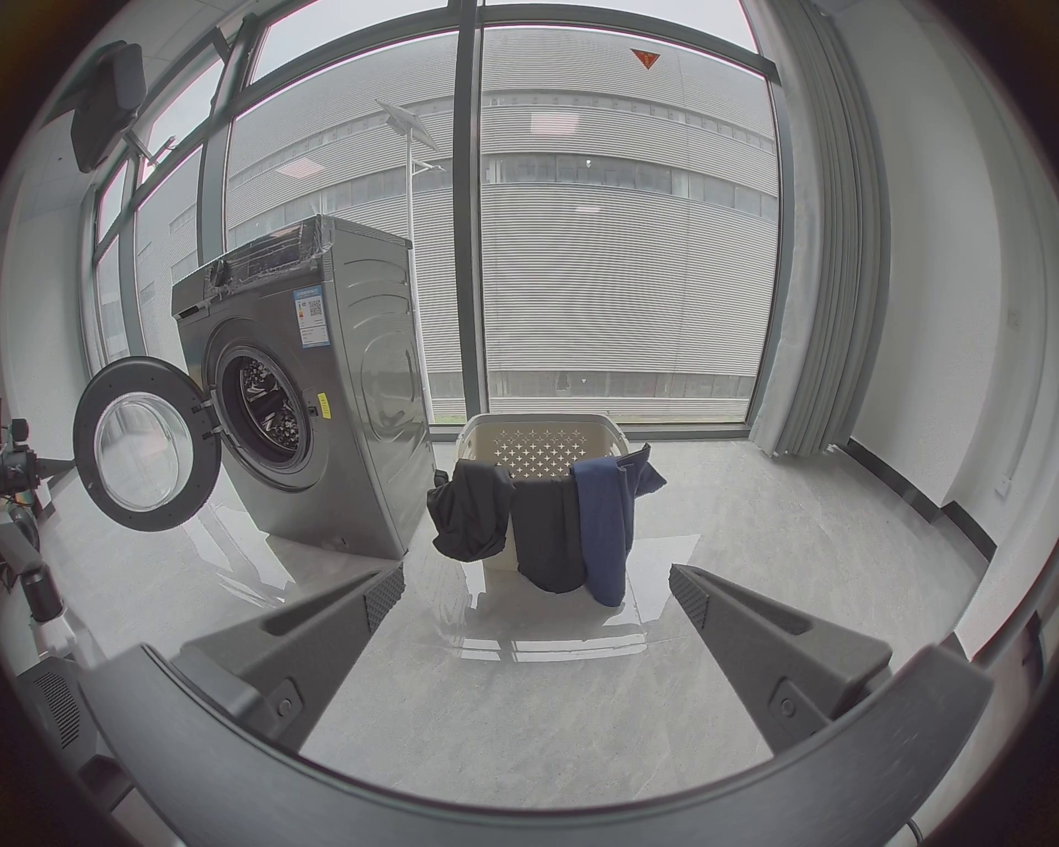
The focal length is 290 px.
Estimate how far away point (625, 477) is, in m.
0.513
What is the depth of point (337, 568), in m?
0.672
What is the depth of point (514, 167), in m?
0.901
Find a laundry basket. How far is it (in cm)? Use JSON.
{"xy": [531, 445], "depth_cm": 79.9}
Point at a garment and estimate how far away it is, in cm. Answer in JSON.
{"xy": [608, 483], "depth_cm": 52.0}
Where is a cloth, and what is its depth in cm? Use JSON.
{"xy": [469, 510], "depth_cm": 54.0}
